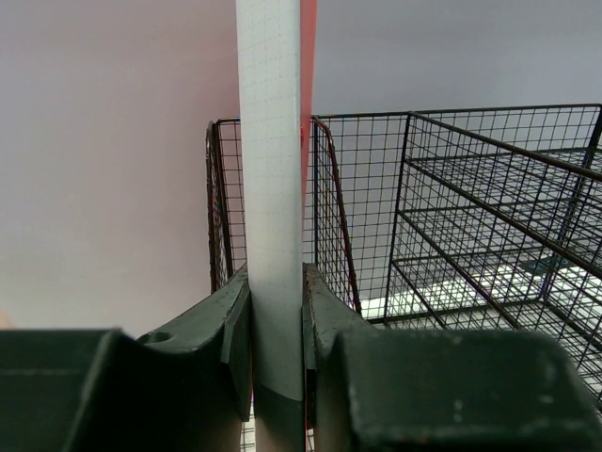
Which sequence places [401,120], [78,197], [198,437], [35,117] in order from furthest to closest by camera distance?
[401,120]
[78,197]
[35,117]
[198,437]

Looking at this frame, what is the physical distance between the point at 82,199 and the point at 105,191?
0.02 m

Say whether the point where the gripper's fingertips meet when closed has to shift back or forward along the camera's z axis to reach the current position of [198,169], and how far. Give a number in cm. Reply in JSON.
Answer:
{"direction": "forward", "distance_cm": 21.7}

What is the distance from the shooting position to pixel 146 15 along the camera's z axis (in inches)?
11.84

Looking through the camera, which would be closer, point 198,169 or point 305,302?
point 305,302

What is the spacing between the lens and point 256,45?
0.304 ft

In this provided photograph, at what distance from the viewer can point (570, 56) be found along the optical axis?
467mm

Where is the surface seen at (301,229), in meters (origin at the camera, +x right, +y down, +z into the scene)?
(0.002, 0.000, 0.099)

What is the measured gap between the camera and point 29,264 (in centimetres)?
34.8

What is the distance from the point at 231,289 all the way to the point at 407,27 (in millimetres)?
379

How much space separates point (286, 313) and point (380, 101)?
0.36m

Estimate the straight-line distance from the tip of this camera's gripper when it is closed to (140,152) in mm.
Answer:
252

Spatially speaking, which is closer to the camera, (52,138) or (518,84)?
(52,138)

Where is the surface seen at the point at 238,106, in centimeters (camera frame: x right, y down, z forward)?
(-5.3, -11.8, 35.4)

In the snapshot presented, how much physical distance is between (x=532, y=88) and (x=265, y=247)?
51.9 cm

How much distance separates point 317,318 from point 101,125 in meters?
0.31

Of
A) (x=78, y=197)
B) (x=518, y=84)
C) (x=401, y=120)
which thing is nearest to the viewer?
(x=78, y=197)

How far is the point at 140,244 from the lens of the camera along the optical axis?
0.38 m

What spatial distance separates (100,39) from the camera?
29.7 cm

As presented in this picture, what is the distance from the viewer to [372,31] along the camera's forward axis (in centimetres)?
37.0

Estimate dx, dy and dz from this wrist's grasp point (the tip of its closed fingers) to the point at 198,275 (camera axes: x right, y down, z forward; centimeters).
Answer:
(-10.1, 3.5, 26.5)

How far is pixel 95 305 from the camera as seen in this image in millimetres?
387

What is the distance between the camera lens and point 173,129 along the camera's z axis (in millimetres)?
343

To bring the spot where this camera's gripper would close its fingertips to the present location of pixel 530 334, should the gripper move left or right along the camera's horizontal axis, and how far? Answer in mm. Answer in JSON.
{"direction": "right", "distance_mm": 28}

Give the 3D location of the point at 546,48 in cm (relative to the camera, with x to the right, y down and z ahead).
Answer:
(31.1, -22.3, 45.0)

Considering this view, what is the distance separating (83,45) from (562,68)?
55.0cm

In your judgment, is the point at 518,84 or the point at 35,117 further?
the point at 518,84
